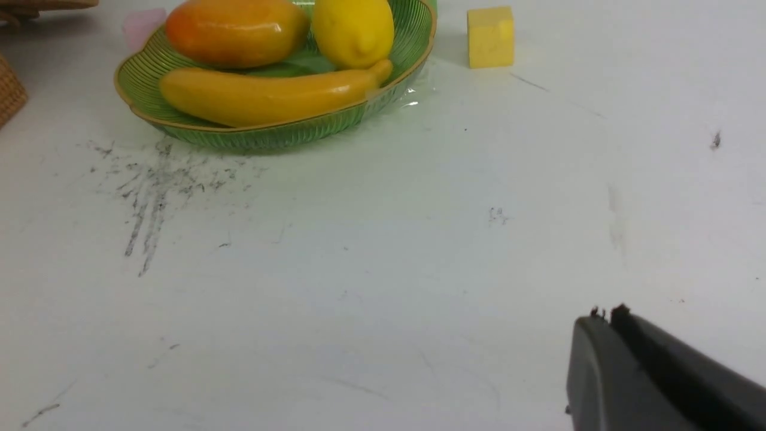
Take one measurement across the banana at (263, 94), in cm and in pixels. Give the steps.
Real size ≈ 16.2 cm
Edges: (165, 99), (376, 90)
Size in the image = √((376 − 165)² + (99 − 90)²) = 211 px
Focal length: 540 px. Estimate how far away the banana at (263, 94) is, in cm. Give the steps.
Distance = focal length × real size ÷ size in the image = 540 × 16.2 ÷ 211 = 41.5 cm
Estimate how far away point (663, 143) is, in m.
0.344
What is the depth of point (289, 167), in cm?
37.2
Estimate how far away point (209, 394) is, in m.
0.250
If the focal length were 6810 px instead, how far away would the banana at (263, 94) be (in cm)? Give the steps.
Distance = focal length × real size ÷ size in the image = 6810 × 16.2 ÷ 211 = 522.9 cm
